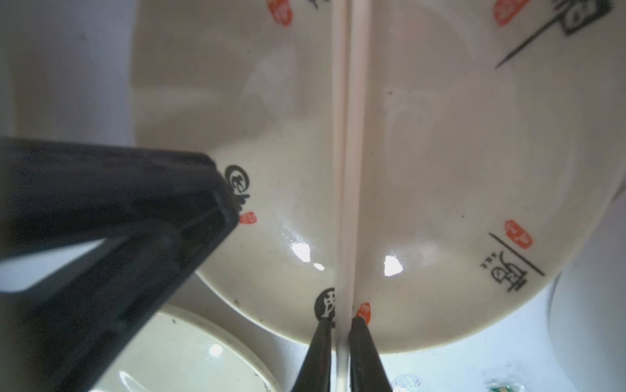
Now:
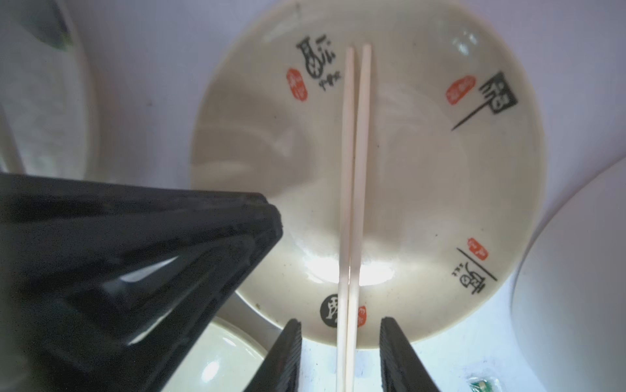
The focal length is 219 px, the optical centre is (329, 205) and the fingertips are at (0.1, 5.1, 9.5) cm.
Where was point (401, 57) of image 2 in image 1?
out of view
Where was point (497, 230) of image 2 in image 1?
[551, 209]
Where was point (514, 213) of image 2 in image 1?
[579, 185]
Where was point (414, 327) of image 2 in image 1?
[429, 329]
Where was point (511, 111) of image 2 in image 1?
[595, 28]
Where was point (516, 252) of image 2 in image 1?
[575, 238]
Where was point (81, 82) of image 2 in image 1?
out of view
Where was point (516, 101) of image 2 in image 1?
[608, 8]
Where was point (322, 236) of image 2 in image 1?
[317, 216]
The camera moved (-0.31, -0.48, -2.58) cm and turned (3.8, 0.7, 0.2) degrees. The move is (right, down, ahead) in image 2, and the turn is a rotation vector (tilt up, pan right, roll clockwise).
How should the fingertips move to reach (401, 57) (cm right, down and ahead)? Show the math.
Same point in image 1: out of view, so can't triangulate
Depth by eye ≈ 8.8 cm
Right of the camera ≈ 2.8 cm
Down from the camera ≈ -5.5 cm
From the fingertips = (right, down, depth) − fingertips = (2.8, -5.5, 8.8) − (0.1, 5.1, 9.5) = (2.7, -10.6, -0.7) cm
Between the fingers? no
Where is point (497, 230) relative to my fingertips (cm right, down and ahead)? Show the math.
Same point in image 1: (551, 209)
Lens distortion: small
Without the rotation = (551, 209) rotated by (-3.8, -0.7, -0.2) degrees = (546, 223)
Disparity in x = 546 − 497 = 49 px
Pixels from centre = 546 − 329 = 217 px
Depth = (focal length × move right − pixels from centre × move ahead) / disparity = (219 × (-0.31) − 217 × (-2.58)) / 49 = (-67.89 − (-559.86)) / 49 = 491.97 / 49 = 10.0 cm
Right of the camera ≈ 7.6 cm
Down from the camera ≈ 1.0 cm
From the fingertips = (right, down, depth) − fingertips = (7.6, 1.0, 10.0) − (0.1, 5.1, 9.5) = (7.5, -4.1, 0.5) cm
Between the fingers? no
